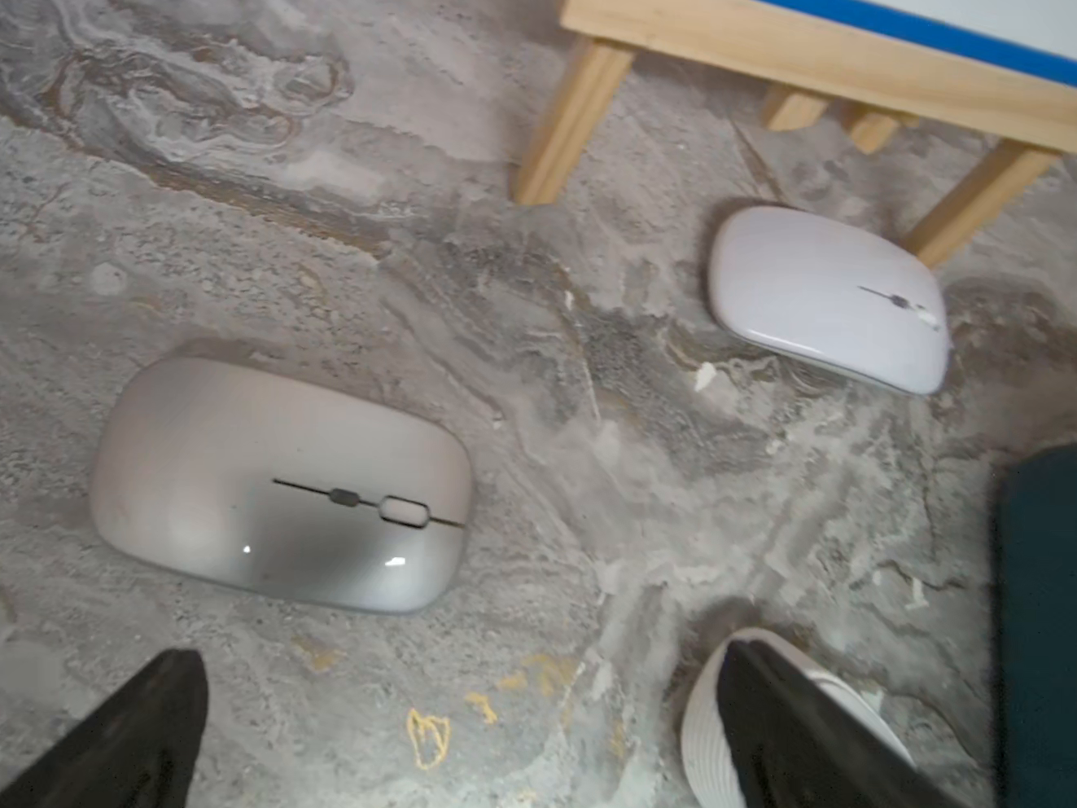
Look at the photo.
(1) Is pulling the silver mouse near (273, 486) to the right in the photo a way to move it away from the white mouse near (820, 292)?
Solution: No
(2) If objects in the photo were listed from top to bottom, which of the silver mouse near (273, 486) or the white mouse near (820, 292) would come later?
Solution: The silver mouse
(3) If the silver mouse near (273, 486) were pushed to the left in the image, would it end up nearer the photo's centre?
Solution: No
